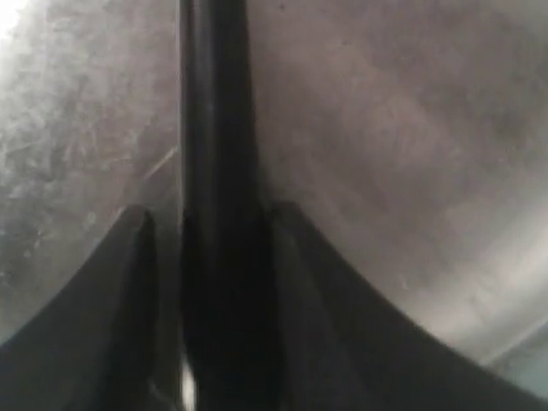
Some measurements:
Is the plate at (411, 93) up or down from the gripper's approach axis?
up

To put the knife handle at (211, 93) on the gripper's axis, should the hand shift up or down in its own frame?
up

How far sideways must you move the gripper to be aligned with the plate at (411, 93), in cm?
3.9 centimetres to the right

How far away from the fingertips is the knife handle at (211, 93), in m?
0.039 metres

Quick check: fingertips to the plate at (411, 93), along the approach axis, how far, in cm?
1.7 centimetres

